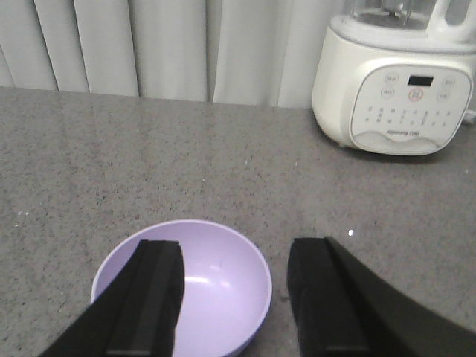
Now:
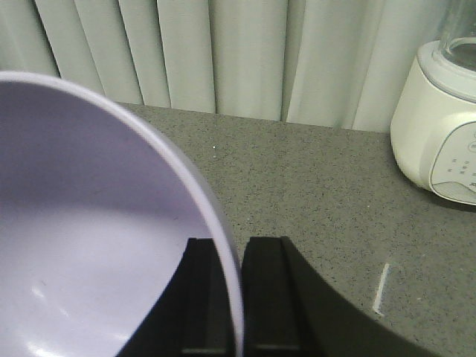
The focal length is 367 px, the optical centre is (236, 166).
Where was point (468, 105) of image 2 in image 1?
[377, 52]
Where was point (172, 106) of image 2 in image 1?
[91, 92]
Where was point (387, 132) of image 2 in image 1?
[310, 106]
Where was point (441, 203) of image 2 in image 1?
[363, 158]
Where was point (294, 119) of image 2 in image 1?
[221, 98]
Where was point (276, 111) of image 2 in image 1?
[202, 92]
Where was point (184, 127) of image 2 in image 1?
[103, 108]
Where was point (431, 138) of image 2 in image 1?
[347, 89]
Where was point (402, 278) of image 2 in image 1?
[333, 218]
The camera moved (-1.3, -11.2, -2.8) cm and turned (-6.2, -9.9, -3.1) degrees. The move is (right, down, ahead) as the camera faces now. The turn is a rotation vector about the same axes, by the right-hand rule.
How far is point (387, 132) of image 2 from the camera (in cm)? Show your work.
Same point in image 1: (310, 106)
Lens distortion: small
Corrected for the turn = (310, 106) rotated by (6.2, 9.9, 3.1) degrees = (386, 66)
Parallax in y = 66 - 132 = -66 px
Pixels from centre = 66 - 166 = -100 px
Depth = (focal length * move down - pixels from centre * move ahead) / parallax = (367 * (-11.2) - (-100) * (-2.8)) / (-66) = (-4110.4 - 280) / (-66) = -4390.4 / (-66) = 66.5 cm
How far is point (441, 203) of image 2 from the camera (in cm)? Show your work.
Same point in image 1: (363, 158)
Lens distortion: small
Corrected for the turn = (363, 158) rotated by (6.2, 9.9, 3.1) degrees = (442, 125)
Parallax in y = 125 - 203 = -78 px
Pixels from centre = 125 - 166 = -41 px
Depth = (focal length * move down - pixels from centre * move ahead) / parallax = (367 * (-11.2) - (-41) * (-2.8)) / (-78) = (-4110.4 - 114.8) / (-78) = -4225.2 / (-78) = 54.2 cm
